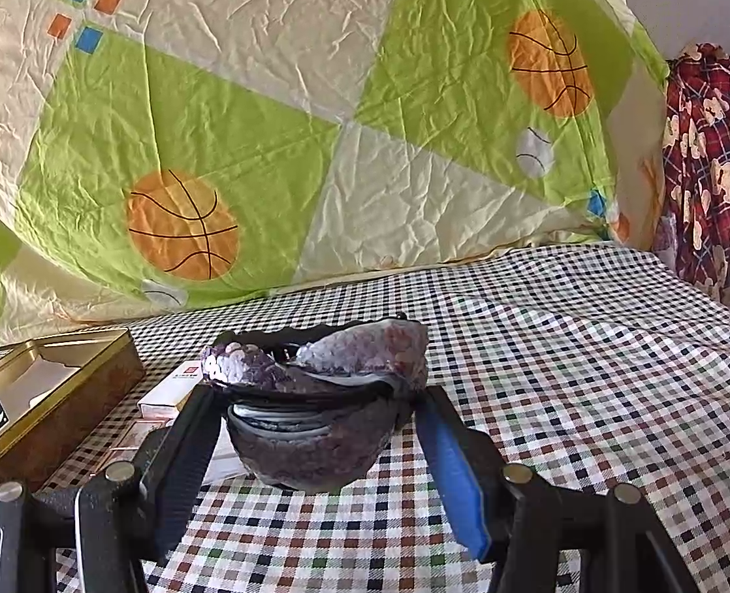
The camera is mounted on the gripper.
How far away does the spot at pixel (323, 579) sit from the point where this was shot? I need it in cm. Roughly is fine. Roughly 15 centimeters.
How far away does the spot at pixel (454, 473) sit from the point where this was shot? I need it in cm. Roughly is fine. Roughly 9 centimeters.
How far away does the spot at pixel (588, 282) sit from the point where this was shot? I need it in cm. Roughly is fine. Roughly 40 centimeters.
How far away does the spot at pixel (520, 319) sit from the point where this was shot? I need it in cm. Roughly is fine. Roughly 36 centimeters.
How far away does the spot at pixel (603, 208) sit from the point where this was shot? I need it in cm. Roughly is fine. Roughly 50 centimeters.
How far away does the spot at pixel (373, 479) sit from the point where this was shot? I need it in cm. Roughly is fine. Roughly 21 centimeters.
